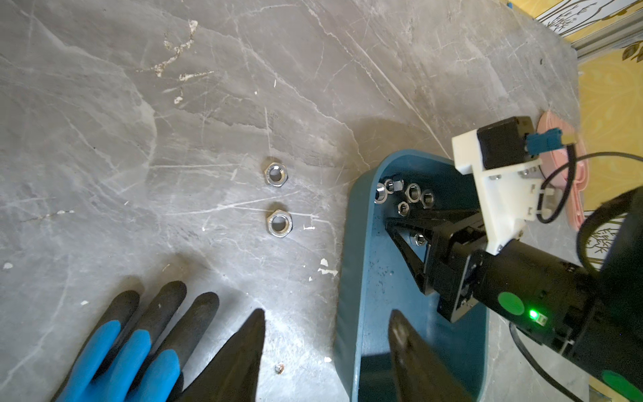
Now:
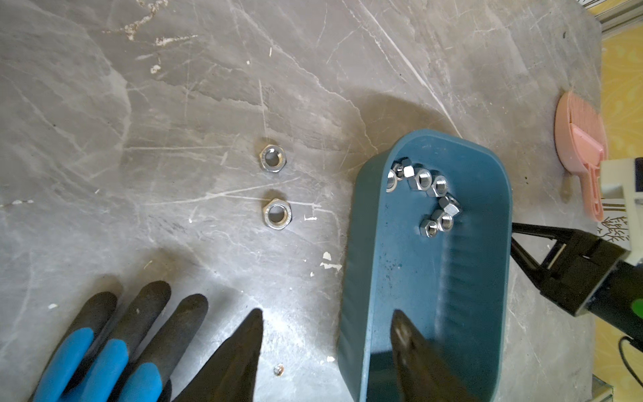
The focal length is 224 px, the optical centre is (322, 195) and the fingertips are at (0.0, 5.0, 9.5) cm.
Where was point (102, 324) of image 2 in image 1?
[128, 318]
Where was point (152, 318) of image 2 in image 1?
[171, 313]
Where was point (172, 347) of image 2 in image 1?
[189, 336]
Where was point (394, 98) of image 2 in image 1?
[384, 121]
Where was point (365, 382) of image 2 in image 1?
[356, 383]
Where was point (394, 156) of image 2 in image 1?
[381, 173]
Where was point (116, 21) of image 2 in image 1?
[148, 62]
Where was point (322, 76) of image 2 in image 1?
[319, 103]
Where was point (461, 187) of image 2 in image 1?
[446, 200]
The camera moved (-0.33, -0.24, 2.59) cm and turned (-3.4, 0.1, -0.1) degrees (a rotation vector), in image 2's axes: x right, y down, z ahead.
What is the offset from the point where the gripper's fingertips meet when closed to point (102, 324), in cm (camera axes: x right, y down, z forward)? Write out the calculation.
In image 1: (128, 318)
Lens distortion: small
Corrected for the turn = (128, 318) rotated by (3.4, -0.1, 0.1) degrees = (133, 301)
Disparity in x = 133 - 102 = 31 px
Pixels from centre = 133 - 322 = -189 px
Depth = (focal length * move right - pixels from centre * move ahead) / disparity = (224 * (-0.33) - (-189) * 2.59) / 31 = (-73.92 - (-489.51)) / 31 = 415.59 / 31 = 13.4 cm
Right of the camera ~ -13.2 cm
Down from the camera ~ 7.3 cm
Offset = (right, down, depth) - fingertips = (-13.2, 7.3, 13.4) - (0.0, 5.0, 9.5) = (-13.2, 2.3, 3.9) cm
Between the fingers? no
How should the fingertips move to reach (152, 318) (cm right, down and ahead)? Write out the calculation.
In image 1: (171, 313)
Lens distortion: small
Corrected for the turn = (171, 313) rotated by (3.4, -0.1, 0.1) degrees = (175, 296)
Disparity in x = 175 - 152 = 23 px
Pixels from centre = 175 - 322 = -147 px
Depth = (focal length * move right - pixels from centre * move ahead) / disparity = (224 * (-0.33) - (-147) * 2.59) / 23 = (-73.92 - (-380.73)) / 23 = 306.81 / 23 = 13.3 cm
Right of the camera ~ -10.1 cm
Down from the camera ~ 6.9 cm
Offset = (right, down, depth) - fingertips = (-10.1, 6.9, 13.3) - (0.0, 5.0, 9.5) = (-10.1, 1.9, 3.8) cm
Between the fingers? no
